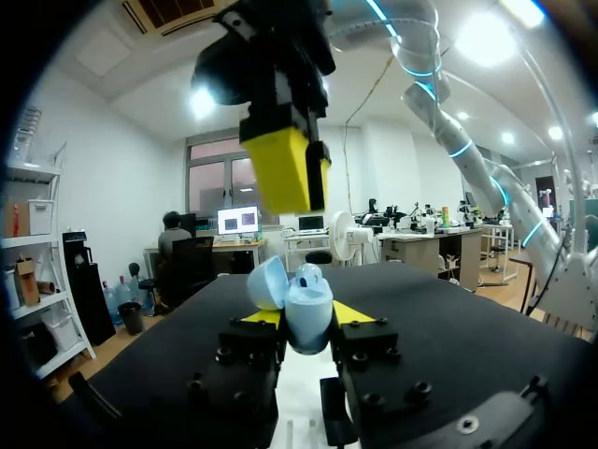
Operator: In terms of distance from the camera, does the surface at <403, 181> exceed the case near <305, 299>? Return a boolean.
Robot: true
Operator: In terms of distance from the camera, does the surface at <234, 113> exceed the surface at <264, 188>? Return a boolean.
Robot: true
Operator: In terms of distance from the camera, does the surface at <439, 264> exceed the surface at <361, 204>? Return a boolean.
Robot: false
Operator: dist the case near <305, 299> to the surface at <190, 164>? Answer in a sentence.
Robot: Measured point to point, the case near <305, 299> and the surface at <190, 164> are 11.7 ft apart.
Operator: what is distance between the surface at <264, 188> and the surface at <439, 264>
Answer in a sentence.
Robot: In the real scene, the surface at <264, 188> and the surface at <439, 264> are separated by 5.9 ft, point to point.
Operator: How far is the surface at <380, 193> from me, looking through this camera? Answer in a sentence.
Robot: In this image, the depth of the surface at <380, 193> is roughly 8.5 ft.
